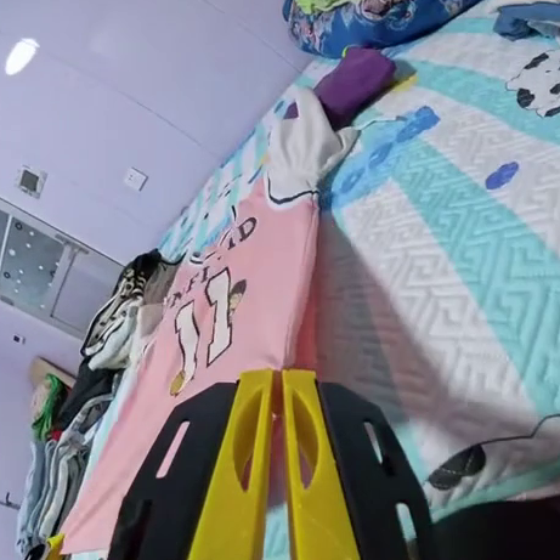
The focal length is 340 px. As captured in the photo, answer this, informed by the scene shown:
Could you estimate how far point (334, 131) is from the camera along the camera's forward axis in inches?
21.00

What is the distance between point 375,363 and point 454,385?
0.057 m

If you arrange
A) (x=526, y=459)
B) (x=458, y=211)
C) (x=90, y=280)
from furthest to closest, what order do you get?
(x=90, y=280), (x=458, y=211), (x=526, y=459)

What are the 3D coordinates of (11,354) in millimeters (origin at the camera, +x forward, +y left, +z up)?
(2145, 2091, -439)

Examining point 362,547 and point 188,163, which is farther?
point 188,163

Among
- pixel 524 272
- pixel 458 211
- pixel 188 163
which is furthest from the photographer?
pixel 188 163

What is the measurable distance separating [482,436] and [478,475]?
21 mm

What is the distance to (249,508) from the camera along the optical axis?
0.061 m

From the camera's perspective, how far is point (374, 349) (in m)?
0.218

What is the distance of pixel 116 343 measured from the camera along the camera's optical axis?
0.808 m

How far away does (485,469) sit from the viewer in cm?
13.6

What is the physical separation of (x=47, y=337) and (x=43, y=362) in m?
0.271

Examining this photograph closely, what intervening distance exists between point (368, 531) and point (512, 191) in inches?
9.20

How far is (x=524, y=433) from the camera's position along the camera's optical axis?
0.128 meters

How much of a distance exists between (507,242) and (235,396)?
0.600 feet

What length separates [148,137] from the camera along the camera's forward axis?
4.538ft

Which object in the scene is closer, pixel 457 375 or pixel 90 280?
pixel 457 375

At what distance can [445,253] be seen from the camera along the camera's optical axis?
8.71 inches

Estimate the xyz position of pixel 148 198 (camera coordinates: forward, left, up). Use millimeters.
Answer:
(1546, 599, 399)

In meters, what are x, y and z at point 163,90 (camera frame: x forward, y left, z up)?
(1.272, 0.451, 0.784)

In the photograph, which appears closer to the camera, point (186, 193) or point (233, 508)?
point (233, 508)

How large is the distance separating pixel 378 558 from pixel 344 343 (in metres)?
0.196

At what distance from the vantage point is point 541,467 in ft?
0.394
